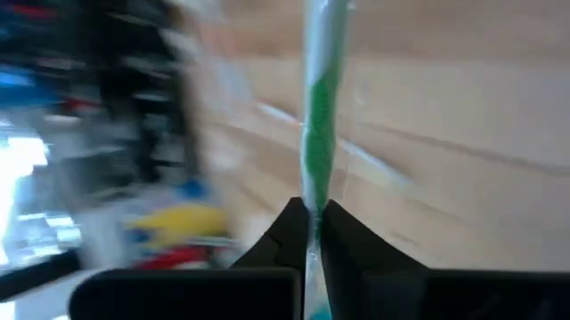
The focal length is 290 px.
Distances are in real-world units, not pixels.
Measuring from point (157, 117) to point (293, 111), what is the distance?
0.338 m

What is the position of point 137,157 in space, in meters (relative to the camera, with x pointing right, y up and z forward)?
(-0.264, 0.006, 0.515)

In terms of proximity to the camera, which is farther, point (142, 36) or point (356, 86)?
point (142, 36)

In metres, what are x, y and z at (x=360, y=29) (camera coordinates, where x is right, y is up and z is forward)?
(0.050, 0.088, 0.193)

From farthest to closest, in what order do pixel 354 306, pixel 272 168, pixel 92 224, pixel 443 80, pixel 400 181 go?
pixel 92 224, pixel 272 168, pixel 400 181, pixel 443 80, pixel 354 306

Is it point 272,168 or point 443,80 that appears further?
point 272,168

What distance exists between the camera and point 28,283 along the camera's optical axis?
466mm

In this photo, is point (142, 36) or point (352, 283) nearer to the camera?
point (352, 283)

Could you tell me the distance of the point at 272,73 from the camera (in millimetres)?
289

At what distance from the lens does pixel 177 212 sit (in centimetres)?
47.7

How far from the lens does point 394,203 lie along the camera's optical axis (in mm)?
208

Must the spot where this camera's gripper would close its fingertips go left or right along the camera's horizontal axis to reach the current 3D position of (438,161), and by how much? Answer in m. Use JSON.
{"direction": "right", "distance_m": 0.081}

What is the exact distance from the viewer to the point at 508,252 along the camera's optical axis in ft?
0.501

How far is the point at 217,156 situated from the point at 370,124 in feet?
1.089

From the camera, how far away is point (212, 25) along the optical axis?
0.371 metres

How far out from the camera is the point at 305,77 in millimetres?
251

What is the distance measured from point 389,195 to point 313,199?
12.8 cm

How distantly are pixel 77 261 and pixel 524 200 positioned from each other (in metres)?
0.618

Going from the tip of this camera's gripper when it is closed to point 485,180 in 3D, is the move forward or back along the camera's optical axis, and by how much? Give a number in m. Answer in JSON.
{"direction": "forward", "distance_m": 0.044}

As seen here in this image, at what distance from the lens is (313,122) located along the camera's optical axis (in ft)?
0.333

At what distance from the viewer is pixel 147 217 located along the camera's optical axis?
1.496ft

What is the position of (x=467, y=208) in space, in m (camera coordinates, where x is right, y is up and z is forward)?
(0.105, -0.027, 0.165)

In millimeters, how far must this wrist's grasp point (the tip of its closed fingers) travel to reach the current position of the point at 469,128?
104

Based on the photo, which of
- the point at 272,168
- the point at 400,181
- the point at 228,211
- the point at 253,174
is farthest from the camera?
the point at 228,211

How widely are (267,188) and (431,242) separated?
21.2 centimetres

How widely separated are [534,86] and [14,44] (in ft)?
1.916

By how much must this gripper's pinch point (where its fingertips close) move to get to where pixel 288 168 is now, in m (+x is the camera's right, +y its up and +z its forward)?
(-0.007, 0.010, 0.206)
